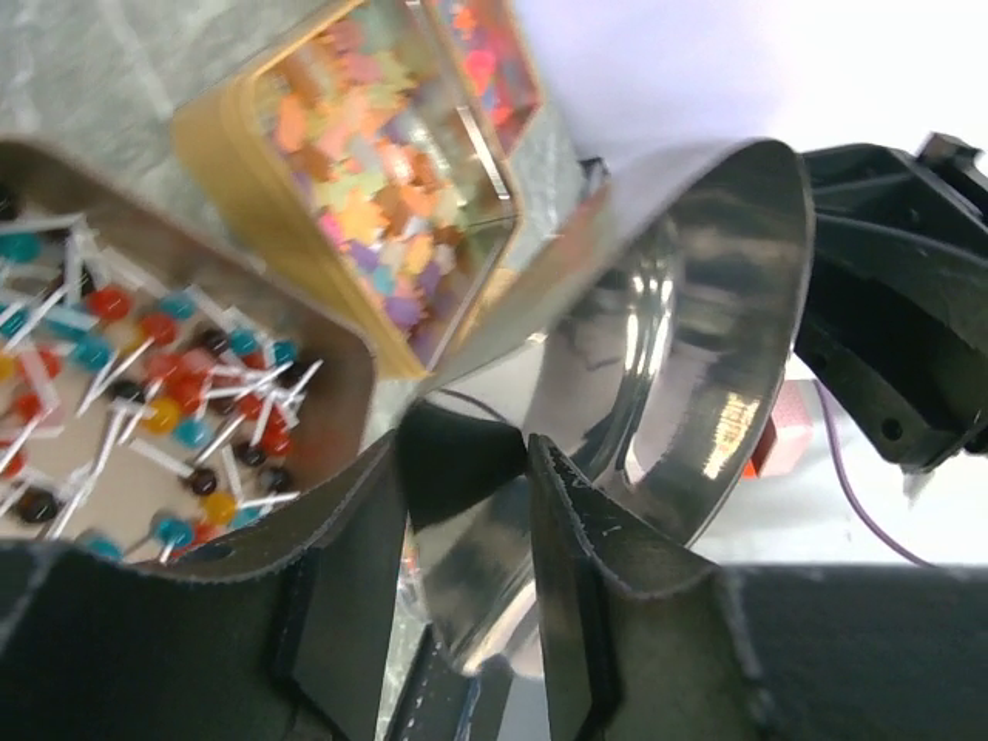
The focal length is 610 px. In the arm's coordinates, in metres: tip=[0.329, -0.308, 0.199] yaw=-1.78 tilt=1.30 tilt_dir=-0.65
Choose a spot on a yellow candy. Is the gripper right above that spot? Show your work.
Yellow candy: pixel (165, 409)
Where the gripper would land: (467, 446)
Offset right in the image ≈ 0.017 m (as if seen from straight overhead; perspective puts the point's pixel left of the landing spot)
Offset up in the image ≈ 0.020 m
Image right, in the arm's axes = (cos(yaw), sin(yaw)) = (cos(-1.78), sin(-1.78)) = (-0.208, -0.978)
Image up, in the arm's axes = (-sin(yaw), cos(yaw)) = (0.978, -0.208)
Move = offset right × image right + offset up × image up = 0.017 × (-0.208, -0.978) + 0.020 × (0.978, -0.208) = (0.016, -0.021) m
Target = tip + move = (0.329, -0.308) + (0.016, -0.021) = (0.345, -0.329) m
Length of the move = √(0.016² + (-0.021)²) = 0.026 m
Lined up (within 0.02 m)? 0.026 ≥ 0.02, so no
